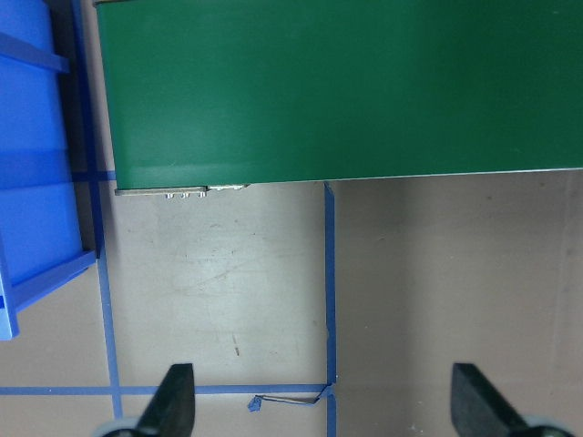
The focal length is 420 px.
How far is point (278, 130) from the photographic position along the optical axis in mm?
349

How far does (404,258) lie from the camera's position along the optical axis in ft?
1.430

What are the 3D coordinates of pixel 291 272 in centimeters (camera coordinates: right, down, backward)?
(-0.3, 5.5, -44.1)

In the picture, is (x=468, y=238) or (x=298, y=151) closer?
(x=298, y=151)

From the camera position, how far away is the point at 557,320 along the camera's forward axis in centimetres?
44.4

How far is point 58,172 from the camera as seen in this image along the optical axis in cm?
40.1

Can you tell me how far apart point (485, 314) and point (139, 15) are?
0.431 metres

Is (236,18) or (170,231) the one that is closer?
(236,18)

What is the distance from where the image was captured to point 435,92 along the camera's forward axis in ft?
1.120

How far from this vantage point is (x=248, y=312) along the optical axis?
0.450 m

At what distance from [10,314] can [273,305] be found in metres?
0.234

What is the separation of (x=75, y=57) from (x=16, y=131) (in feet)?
0.356

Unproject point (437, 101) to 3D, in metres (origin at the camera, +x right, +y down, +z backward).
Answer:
(0.116, -0.096, -0.342)

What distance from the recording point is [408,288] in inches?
17.36

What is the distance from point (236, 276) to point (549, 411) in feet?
1.228

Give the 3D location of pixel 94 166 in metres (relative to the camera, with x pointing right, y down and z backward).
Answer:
(-0.201, -0.055, -0.426)

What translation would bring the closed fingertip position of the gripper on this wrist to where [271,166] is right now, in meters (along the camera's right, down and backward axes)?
(-0.031, -0.103, -0.193)

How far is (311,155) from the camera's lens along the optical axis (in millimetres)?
351

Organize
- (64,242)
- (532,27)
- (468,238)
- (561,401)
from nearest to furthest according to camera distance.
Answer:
(532,27) → (64,242) → (468,238) → (561,401)

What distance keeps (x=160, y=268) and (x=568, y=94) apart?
1.330 feet

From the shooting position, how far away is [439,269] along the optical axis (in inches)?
17.20

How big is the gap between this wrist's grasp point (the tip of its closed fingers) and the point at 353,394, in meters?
0.335

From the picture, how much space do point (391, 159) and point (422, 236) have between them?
0.117 meters

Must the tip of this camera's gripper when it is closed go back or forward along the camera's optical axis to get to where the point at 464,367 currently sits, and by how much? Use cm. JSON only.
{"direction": "back", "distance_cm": 2.0}

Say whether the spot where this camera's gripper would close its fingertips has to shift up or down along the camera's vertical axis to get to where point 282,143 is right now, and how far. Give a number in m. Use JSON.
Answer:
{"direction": "up", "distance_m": 0.121}

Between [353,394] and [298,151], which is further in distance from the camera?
[353,394]

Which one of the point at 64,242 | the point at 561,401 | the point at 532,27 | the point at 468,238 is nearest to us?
the point at 532,27
